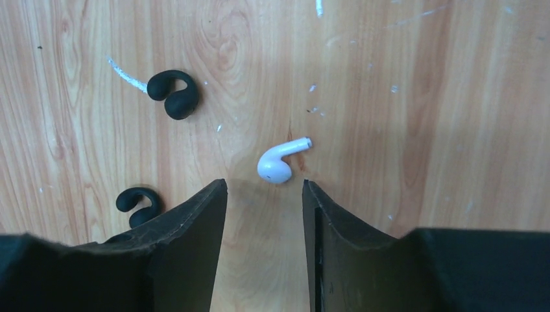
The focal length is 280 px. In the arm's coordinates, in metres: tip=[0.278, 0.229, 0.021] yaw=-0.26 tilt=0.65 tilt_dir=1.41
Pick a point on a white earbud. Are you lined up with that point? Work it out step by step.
White earbud: at (274, 169)
Where the gripper would land, going straight down: (263, 182)
Error right in the picture ≈ 0.008 m
Error up in the picture ≈ 0.009 m
Picture right, in the arm's axes = (cos(yaw), sin(yaw)) = (cos(-0.26), sin(-0.26)) = (0.966, -0.257)
Picture up, in the arm's axes = (-sin(yaw), cos(yaw)) = (0.257, 0.966)
Move = error right × picture right + error up × picture up = 0.008 × (0.966, -0.257) + 0.009 × (0.257, 0.966) = (0.010, 0.007) m
New position = tip + move = (0.278, 0.229) + (0.010, 0.007) = (0.288, 0.236) m
Distance to move = √(0.010² + 0.007²) = 0.012 m
Lined up (within 0.02 m)? 0.012 < 0.02, so yes
